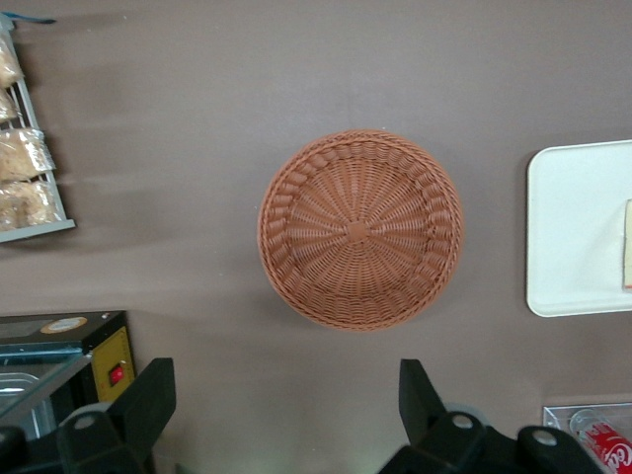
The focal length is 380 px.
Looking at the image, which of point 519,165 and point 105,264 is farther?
point 105,264

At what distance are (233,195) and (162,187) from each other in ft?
0.37

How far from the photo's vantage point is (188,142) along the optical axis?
58.5 cm

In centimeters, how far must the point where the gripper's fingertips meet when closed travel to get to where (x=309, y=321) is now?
47.7

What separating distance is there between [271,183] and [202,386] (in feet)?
1.25

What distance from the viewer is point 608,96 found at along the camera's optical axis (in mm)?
551

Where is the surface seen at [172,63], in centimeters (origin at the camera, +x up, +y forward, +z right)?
(26.5, 56.4, -21.7)

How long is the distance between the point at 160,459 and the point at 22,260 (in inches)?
16.74

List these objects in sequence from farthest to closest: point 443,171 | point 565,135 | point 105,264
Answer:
point 105,264, point 565,135, point 443,171

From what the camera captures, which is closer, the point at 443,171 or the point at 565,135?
the point at 443,171

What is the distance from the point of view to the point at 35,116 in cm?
58.5

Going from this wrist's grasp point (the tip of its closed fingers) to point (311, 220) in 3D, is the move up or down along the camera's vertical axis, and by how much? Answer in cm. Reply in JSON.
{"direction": "up", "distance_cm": 8.5}

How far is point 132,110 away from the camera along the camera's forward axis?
0.58 m

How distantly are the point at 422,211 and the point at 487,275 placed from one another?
152 millimetres

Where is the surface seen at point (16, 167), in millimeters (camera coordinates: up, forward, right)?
(110, 561, -446)

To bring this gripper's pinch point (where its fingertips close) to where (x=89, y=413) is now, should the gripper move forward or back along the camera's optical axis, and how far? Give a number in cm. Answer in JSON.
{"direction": "back", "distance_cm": 5.6}

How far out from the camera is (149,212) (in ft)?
2.00

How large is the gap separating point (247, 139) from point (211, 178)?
0.268 ft

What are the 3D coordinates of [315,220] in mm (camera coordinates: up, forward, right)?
(33, 590, -5)

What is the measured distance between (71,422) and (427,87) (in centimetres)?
57.7

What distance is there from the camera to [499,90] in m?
0.56

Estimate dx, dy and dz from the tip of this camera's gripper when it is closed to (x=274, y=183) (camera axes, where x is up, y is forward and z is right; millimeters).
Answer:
(135, 375, -51)

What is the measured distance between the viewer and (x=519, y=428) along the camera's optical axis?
0.66 m

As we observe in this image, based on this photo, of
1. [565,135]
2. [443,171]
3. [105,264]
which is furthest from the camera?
[105,264]

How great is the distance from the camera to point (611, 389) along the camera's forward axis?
0.64m

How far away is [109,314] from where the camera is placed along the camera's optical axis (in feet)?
2.04

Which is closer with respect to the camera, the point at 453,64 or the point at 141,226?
the point at 453,64
